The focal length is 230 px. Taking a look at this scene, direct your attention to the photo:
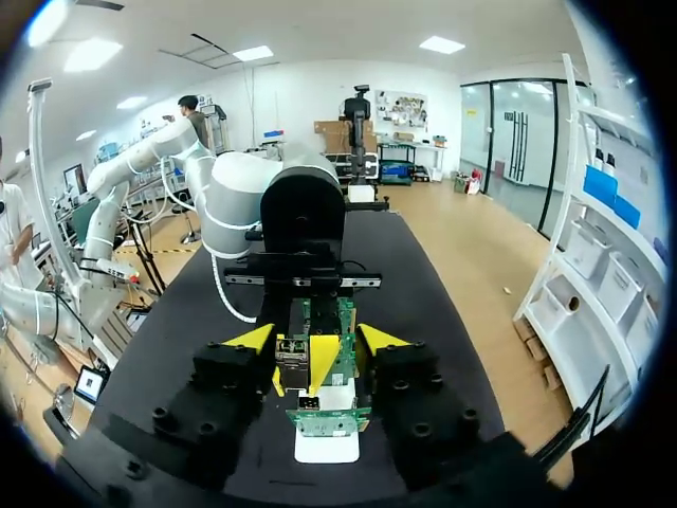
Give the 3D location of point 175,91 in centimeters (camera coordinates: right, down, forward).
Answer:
(-298.7, -310.7, 287.1)

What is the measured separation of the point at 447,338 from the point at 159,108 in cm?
547.3

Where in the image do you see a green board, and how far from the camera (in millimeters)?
(339, 365), 223 millimeters

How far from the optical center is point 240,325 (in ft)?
1.268

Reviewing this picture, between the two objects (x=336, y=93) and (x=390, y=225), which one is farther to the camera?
(x=336, y=93)

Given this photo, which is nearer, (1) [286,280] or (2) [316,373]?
(2) [316,373]

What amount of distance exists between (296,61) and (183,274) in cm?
401.1

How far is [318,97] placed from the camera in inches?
127.79

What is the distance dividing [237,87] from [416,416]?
447.4cm

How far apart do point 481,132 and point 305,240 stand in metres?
4.633

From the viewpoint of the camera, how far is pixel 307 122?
3.464 m

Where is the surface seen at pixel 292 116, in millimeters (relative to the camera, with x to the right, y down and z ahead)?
(-564, -2271, 3402)

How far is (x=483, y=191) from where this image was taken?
11.011ft

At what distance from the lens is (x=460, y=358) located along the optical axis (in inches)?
11.23

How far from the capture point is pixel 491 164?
10.076 ft

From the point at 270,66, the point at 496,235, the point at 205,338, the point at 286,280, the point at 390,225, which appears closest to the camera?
the point at 286,280

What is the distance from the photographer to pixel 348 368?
0.746ft

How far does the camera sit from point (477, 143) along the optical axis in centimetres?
321.8
